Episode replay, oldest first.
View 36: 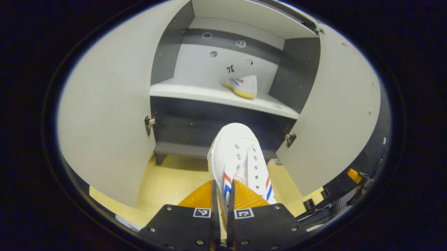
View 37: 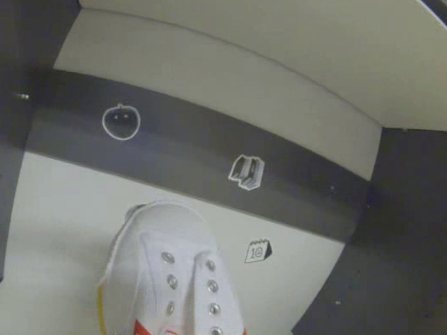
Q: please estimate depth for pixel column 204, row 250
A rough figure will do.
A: about 18 centimetres
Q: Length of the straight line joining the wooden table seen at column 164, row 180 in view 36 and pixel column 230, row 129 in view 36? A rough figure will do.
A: about 27 centimetres
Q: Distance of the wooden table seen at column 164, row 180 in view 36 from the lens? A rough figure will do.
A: about 26 centimetres
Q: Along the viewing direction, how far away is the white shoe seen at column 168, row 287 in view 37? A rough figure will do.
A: about 14 centimetres
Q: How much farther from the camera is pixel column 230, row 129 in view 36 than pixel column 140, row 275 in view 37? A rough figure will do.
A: 4 centimetres
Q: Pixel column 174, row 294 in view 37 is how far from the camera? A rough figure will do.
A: about 14 centimetres
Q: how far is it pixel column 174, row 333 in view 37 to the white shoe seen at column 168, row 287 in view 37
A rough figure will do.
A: about 3 centimetres
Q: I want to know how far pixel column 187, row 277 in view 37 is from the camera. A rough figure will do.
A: about 16 centimetres
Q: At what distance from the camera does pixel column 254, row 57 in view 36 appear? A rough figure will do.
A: about 36 centimetres
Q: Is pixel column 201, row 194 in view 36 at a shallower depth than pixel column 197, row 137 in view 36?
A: yep
